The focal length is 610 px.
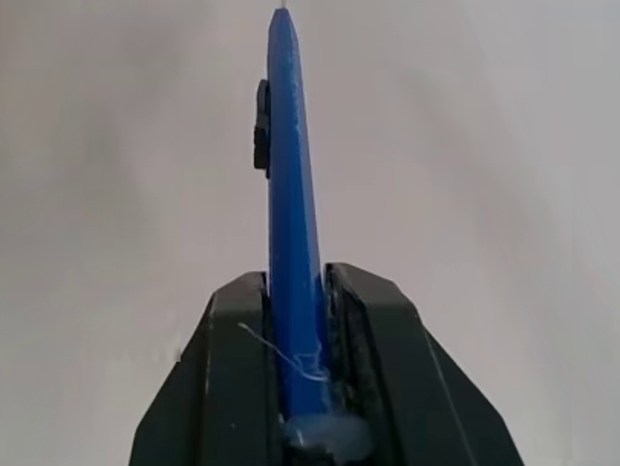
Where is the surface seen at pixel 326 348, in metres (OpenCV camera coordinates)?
(0.002, 0.014, 0.073)

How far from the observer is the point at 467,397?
0.217 ft

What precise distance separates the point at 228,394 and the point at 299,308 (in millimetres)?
15

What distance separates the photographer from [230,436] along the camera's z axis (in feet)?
0.20

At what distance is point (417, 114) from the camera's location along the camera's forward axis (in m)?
0.20

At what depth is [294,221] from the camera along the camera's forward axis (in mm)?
84

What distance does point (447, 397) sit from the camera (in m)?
0.07

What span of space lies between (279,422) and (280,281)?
2.0 centimetres

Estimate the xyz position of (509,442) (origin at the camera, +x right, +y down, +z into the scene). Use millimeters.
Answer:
(20, 21, 63)

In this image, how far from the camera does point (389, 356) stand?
0.07 m

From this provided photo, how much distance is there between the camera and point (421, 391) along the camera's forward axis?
0.07 m

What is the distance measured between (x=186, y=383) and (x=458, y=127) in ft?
0.53

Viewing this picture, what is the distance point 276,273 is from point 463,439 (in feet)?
0.10

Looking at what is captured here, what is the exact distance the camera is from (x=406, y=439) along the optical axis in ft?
0.20

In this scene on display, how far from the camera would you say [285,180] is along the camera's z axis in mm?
91

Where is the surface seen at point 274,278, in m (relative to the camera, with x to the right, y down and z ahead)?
(-0.005, 0.006, 0.078)

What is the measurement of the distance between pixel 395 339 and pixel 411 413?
1.1 cm
